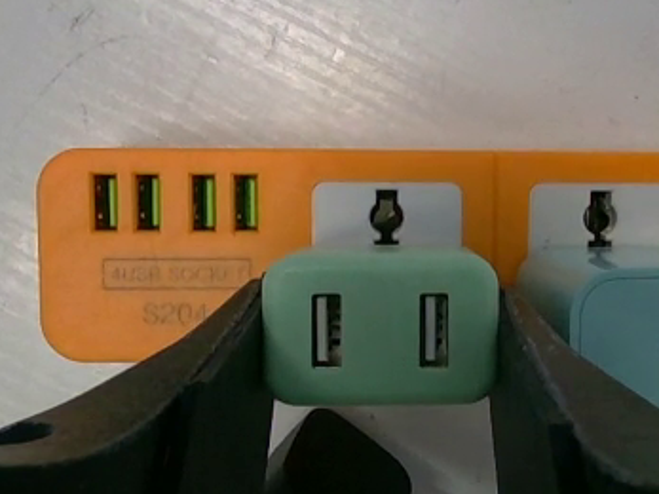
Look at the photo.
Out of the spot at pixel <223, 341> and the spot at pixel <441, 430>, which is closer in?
The spot at pixel <223, 341> is the nearer one.
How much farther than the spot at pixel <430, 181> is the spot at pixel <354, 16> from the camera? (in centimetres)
I'd say 2.9 cm.
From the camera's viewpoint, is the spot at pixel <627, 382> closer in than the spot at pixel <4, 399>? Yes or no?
Yes.
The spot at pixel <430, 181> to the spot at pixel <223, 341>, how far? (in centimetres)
About 7.1 cm.
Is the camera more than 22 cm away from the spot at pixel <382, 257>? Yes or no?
No.
